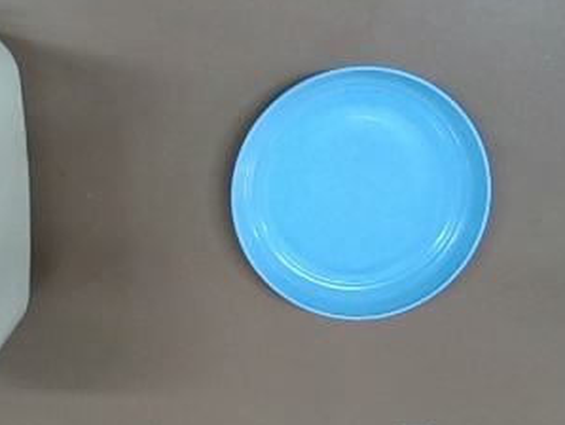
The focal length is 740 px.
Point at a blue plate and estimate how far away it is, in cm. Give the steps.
Pixel: (361, 190)
Opposite edges: (230, 193), (492, 193)
Size in pixels = 492 - 230 = 262 px
Actual size: about 20.2 cm
Depth = focal length * actual size / size in pixels = 740 * 20.2 / 262 = 57.1 cm
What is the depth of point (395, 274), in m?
0.586
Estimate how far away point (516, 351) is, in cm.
61.0
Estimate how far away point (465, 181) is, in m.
0.569
